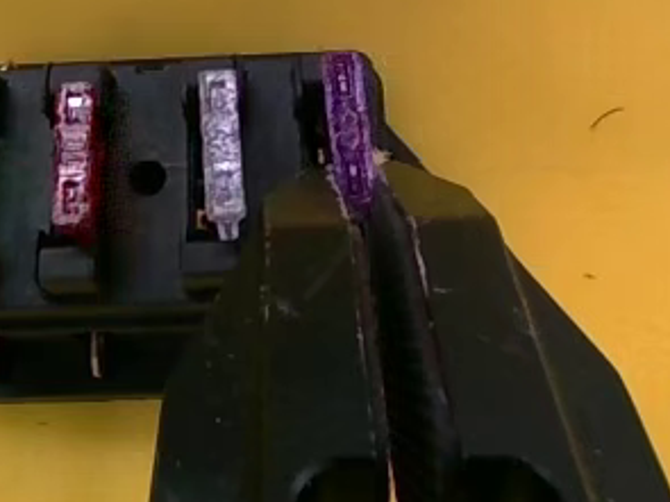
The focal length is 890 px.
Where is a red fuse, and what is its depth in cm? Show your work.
Position in the image: (78, 146)
Edge pixels: (76, 82), (76, 239)
Span in pixels = 239 - 82 = 157 px
Real span ~ 2.2 cm
Distance = focal length * real span / span in pixels = 890 * 2.2 / 157 = 12.5 cm
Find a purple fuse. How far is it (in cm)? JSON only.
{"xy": [346, 91], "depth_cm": 11.2}
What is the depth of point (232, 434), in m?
0.061
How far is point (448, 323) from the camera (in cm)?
6.8
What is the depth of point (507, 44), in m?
0.150
